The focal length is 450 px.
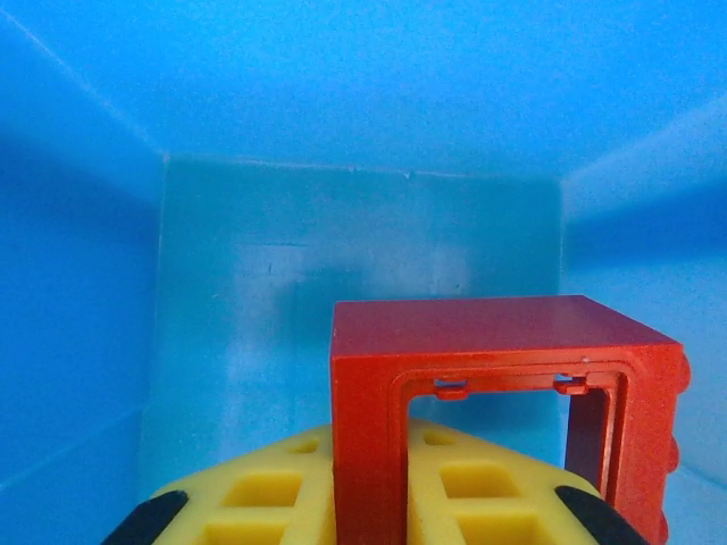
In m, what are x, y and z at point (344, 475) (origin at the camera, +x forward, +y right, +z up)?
(0.070, -0.003, -0.032)

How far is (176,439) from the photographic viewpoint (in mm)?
127

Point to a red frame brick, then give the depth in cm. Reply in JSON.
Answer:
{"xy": [489, 329], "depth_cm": 7.8}

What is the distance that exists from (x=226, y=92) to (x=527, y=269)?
0.324ft

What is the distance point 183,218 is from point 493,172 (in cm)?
9.4

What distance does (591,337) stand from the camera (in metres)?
0.074

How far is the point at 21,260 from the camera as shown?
0.251 ft

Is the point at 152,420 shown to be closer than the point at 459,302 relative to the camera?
No

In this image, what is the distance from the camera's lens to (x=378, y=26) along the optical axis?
0.072 metres

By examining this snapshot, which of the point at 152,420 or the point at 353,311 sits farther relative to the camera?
the point at 152,420

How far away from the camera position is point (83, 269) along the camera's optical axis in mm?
95

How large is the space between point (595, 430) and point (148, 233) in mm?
117

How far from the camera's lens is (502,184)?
0.137m

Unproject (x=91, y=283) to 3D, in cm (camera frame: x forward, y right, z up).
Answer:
(9.8, -6.1, -0.2)

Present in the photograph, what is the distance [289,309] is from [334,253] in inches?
0.84

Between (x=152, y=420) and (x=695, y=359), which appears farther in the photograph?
(x=152, y=420)

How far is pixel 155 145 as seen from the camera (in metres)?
0.121

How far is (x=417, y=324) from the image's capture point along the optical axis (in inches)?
3.21
